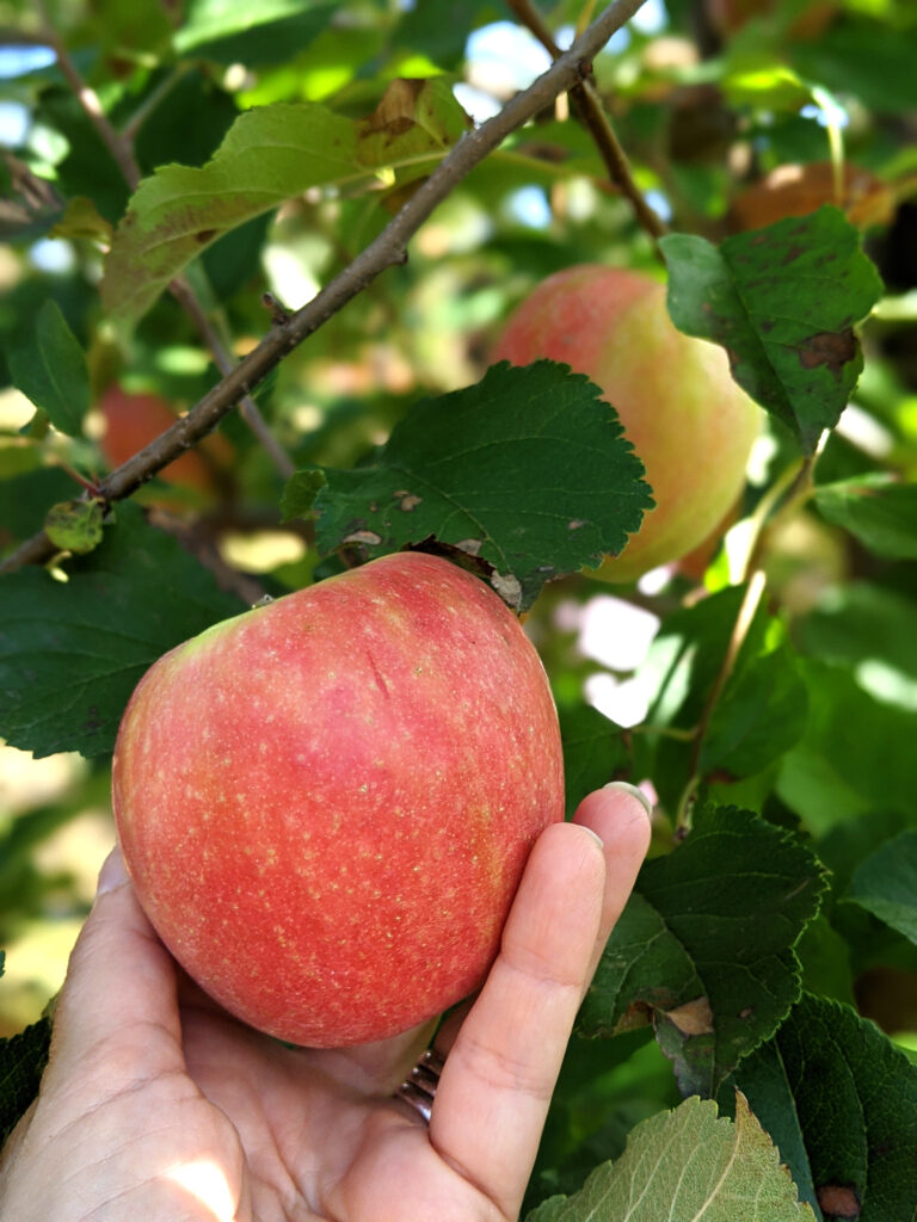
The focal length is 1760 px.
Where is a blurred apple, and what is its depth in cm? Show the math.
Location: (647, 399)
Edges: (571, 269), (715, 525)
Size in the image = sqrt((715 - 571)^2 + (525 - 269)^2) = 294 px
Physical size ≈ 6.5 cm
Distance = focal length * physical size / size in the image = 1760 * 6.5 / 294 = 38.9 cm
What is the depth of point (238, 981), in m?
0.317
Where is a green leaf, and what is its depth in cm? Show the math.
Location: (269, 179)
Edges: (108, 259), (449, 94)
Size in the image = sqrt((449 - 108)^2 + (259 - 94)^2) = 379 px
Physical size ≈ 7.5 cm
Distance = focal length * physical size / size in the image = 1760 * 7.5 / 379 = 34.8 cm
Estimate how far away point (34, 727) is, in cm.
34.2
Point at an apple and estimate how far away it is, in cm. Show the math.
Location: (340, 798)
Edges: (234, 1011), (457, 567)
Size in the image = sqrt((457 - 234)^2 + (1011 - 567)^2) = 497 px
Physical size ≈ 8.7 cm
Distance = focal length * physical size / size in the image = 1760 * 8.7 / 497 = 30.8 cm
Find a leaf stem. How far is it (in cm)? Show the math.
Location: (717, 693)
Edges: (675, 832), (758, 568)
Size in the image = sqrt((758 - 675)^2 + (832 - 568)^2) = 277 px
Physical size ≈ 6.2 cm
Distance = focal length * physical size / size in the image = 1760 * 6.2 / 277 = 39.4 cm
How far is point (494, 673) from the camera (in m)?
0.316
